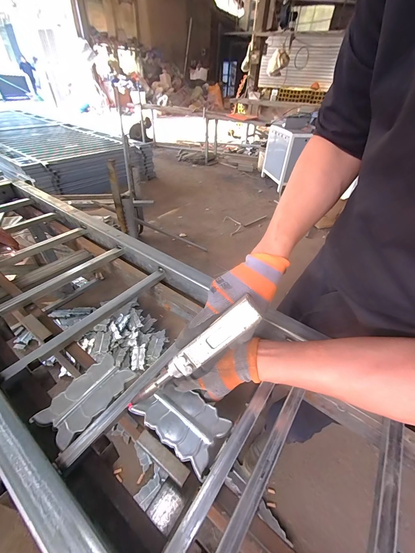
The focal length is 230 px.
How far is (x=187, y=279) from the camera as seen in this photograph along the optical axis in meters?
0.557

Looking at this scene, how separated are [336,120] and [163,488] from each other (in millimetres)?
583

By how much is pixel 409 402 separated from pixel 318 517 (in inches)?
40.95

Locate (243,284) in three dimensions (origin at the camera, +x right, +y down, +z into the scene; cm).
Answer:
(4.9, 1.2, 32.3)

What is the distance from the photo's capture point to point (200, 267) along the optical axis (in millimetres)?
2030

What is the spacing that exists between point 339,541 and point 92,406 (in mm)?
1115

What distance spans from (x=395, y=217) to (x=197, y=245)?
7.071 ft

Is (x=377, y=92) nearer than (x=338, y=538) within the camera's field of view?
Yes

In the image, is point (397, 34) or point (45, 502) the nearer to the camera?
point (397, 34)

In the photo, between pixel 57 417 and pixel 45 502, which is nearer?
pixel 45 502

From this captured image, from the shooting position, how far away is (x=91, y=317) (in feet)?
1.554

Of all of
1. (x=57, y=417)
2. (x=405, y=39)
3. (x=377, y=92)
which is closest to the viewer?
(x=405, y=39)

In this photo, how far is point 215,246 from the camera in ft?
7.551

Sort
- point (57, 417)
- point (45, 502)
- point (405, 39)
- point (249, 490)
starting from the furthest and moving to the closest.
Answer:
point (57, 417) → point (249, 490) → point (45, 502) → point (405, 39)

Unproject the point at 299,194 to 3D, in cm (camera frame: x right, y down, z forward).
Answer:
(14.0, -12.5, 35.5)

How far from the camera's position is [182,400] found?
0.366 metres

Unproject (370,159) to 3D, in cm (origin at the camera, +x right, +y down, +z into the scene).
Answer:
(15.1, -10.9, 21.6)

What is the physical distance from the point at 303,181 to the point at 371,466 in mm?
1308

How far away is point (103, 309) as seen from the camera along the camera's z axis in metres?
0.492

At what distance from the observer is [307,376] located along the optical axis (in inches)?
12.02

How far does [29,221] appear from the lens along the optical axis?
77.0 cm

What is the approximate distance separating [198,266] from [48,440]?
1.767 metres

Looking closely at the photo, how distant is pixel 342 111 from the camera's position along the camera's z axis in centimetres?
29.8
